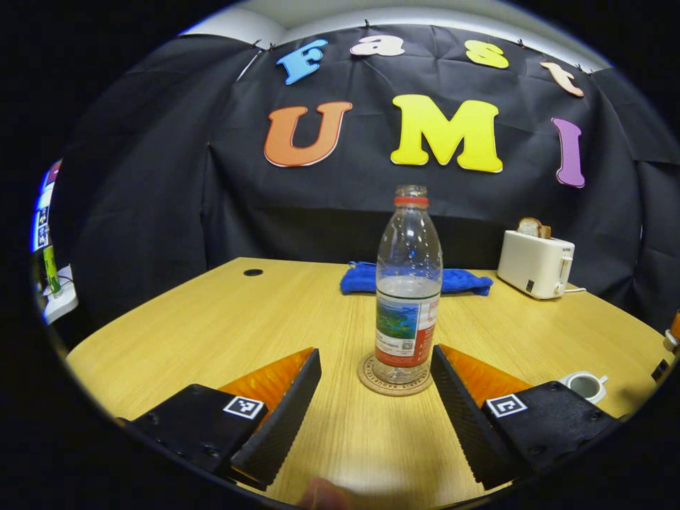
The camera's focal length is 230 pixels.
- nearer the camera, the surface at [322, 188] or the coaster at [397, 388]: coaster at [397, 388]
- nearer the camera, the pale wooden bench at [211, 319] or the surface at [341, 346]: surface at [341, 346]
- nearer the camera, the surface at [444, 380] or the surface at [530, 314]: surface at [444, 380]
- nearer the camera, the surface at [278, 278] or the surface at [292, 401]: surface at [292, 401]
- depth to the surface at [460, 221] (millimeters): 525
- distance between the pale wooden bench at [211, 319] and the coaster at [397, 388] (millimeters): 300
